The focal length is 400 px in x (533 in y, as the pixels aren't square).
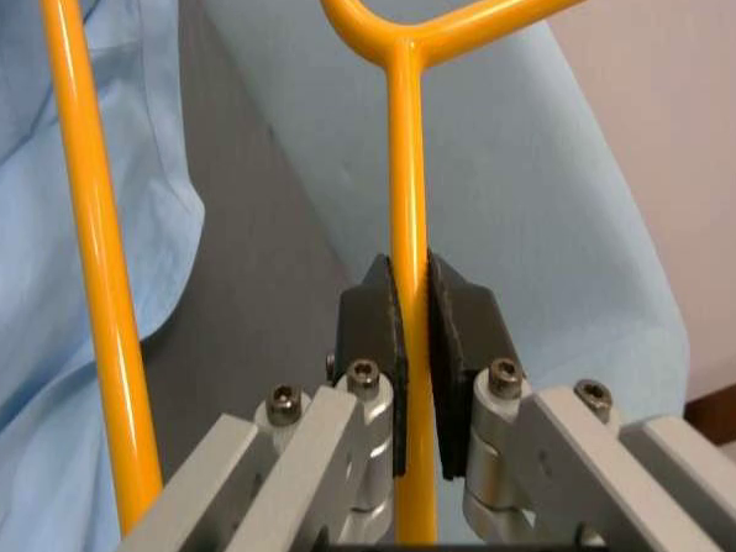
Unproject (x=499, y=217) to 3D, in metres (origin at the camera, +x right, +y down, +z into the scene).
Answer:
(0.175, -0.058, 0.531)

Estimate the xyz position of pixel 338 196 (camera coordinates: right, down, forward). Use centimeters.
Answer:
(-4.4, -9.1, 62.2)

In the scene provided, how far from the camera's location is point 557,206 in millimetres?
500

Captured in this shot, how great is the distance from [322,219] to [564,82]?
361 millimetres

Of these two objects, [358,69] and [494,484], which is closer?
[494,484]

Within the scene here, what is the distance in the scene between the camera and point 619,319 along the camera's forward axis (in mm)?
483

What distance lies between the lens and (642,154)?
586mm

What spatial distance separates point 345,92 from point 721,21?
48.8 cm

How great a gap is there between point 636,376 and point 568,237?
0.466ft

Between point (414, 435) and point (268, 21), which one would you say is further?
point (268, 21)

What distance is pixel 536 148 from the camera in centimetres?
50.1

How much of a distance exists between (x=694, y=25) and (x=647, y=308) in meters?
0.29

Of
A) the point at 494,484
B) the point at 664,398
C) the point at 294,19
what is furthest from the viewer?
the point at 294,19

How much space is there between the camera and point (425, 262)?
0.13m

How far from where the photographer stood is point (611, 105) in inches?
23.30

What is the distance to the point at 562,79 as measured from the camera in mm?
503

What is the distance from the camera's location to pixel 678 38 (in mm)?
531
